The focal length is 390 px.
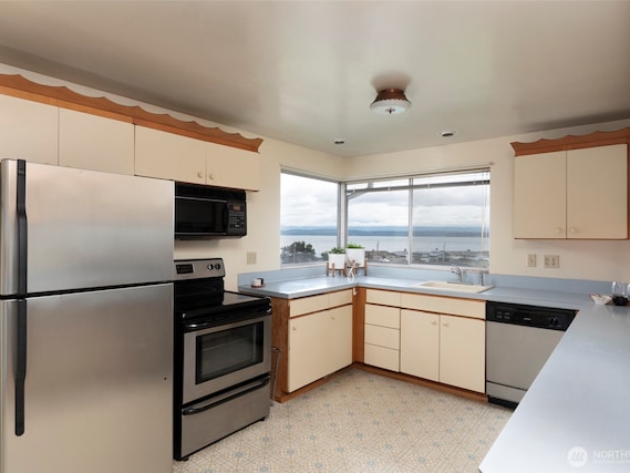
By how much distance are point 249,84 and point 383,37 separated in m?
0.92

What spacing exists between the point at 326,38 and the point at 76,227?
141 centimetres

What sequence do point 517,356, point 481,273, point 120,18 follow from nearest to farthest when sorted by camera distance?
point 120,18 → point 517,356 → point 481,273

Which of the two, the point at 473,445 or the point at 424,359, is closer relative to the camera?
the point at 473,445

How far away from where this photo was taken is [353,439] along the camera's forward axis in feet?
8.28

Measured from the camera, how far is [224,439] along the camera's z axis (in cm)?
251

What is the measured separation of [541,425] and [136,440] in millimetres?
1826

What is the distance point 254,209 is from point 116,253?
1.69 m

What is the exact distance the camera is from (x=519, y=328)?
2891 mm

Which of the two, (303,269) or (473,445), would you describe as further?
(303,269)

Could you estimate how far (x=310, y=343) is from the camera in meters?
3.18

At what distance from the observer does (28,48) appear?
1911 millimetres

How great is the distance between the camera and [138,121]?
2.31 m

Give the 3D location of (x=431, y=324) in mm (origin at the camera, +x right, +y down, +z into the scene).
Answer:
(989, 744, 3292)

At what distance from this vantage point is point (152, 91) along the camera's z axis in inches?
97.9

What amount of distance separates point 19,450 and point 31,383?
0.86 feet

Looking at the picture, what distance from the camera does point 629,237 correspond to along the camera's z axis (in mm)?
2706

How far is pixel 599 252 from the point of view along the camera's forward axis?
303 cm

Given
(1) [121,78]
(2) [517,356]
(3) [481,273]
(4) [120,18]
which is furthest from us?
(3) [481,273]

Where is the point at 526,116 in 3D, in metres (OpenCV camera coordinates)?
(1.58, -0.90, 2.90)

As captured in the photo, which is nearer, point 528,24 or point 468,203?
point 528,24

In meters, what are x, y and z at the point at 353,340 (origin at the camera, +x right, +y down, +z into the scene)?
(0.37, 1.00, 3.73)

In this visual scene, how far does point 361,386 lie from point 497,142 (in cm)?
250
